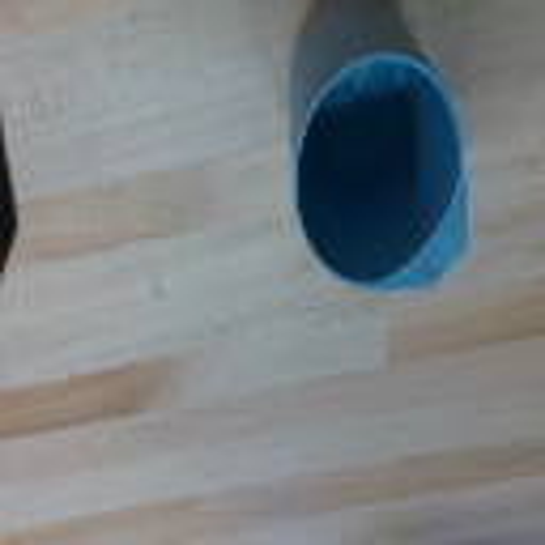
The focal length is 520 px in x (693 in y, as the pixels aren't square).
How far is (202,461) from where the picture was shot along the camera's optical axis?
43.9 centimetres

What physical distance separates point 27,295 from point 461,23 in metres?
0.32

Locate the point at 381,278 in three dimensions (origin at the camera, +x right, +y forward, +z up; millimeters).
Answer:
(52, 251, -3)

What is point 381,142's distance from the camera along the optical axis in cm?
33.5

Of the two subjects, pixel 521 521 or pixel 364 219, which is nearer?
pixel 364 219

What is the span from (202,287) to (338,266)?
0.489ft

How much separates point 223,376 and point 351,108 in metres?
0.18

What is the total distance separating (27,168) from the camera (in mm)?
342

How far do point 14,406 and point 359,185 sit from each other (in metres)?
0.30

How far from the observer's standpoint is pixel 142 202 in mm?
352

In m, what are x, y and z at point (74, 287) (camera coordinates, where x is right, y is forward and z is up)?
(-0.141, 0.376, -0.009)

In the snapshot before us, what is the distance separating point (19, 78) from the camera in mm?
320

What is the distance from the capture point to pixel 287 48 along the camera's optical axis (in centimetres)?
31.6

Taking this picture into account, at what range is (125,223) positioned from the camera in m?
0.36

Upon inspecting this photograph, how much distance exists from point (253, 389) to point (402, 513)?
16.4 cm

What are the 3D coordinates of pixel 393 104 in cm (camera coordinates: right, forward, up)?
(7.5, 32.9, 7.8)

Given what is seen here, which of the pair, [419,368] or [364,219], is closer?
[364,219]

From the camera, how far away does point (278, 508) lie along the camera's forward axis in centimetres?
46.0

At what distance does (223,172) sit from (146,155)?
5.0 centimetres

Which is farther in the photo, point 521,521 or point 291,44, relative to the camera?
point 521,521

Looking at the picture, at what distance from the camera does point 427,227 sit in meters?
0.26
